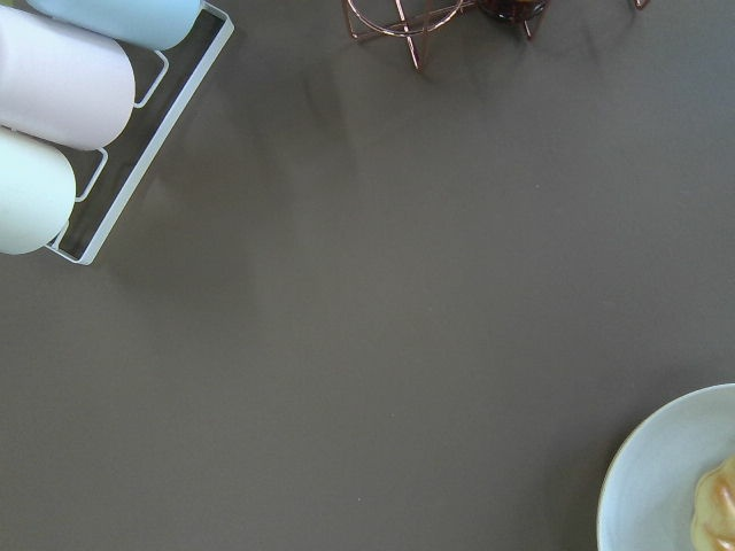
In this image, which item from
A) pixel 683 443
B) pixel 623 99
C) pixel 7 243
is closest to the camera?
pixel 7 243

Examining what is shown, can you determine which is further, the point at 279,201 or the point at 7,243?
the point at 279,201

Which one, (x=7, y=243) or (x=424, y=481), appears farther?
(x=424, y=481)

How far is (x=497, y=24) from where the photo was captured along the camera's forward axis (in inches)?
16.48

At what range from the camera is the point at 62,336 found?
16.18 inches

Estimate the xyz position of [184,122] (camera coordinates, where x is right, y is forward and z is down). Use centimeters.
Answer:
(-14.6, 42.4, -12.4)

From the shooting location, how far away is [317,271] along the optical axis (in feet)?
1.331

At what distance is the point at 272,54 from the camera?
426mm

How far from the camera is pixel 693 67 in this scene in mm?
407

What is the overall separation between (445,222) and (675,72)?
211 millimetres

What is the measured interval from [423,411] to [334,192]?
0.178 m

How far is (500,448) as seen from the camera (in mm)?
385

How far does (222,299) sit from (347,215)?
115mm

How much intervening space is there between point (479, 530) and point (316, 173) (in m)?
0.289

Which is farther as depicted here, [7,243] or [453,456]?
[453,456]

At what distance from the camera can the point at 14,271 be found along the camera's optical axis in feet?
1.373

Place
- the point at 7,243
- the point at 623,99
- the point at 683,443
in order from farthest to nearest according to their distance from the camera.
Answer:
the point at 623,99 > the point at 683,443 > the point at 7,243

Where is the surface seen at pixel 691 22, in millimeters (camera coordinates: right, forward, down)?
(251, 411, -199)

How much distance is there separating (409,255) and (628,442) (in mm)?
198

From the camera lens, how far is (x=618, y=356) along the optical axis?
388mm

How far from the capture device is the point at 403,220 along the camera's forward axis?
0.406 metres

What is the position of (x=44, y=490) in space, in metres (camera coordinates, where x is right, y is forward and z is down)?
(-0.243, 0.399, 0.159)
